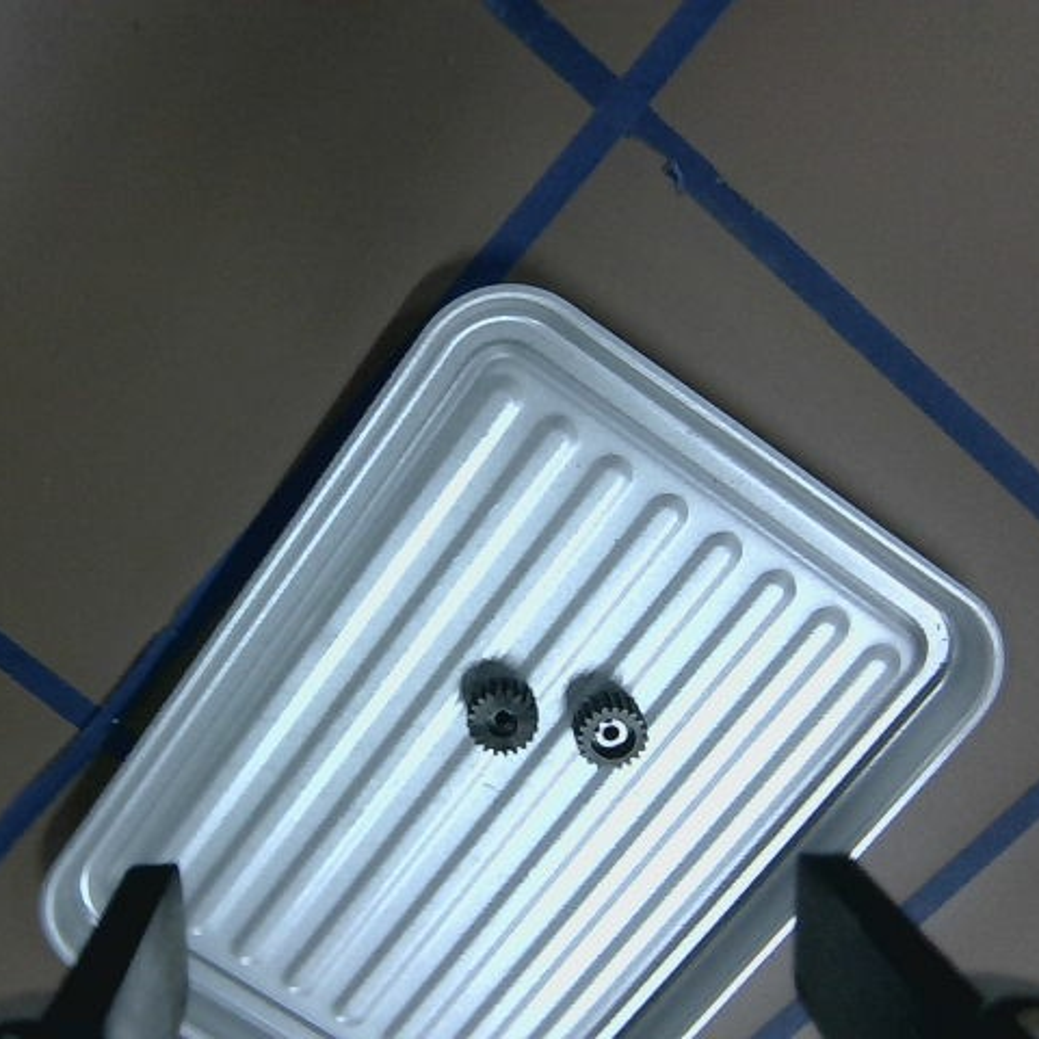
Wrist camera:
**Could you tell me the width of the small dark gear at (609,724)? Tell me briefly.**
About 2.1 cm across.

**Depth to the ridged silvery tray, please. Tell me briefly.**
29.7 cm or so.

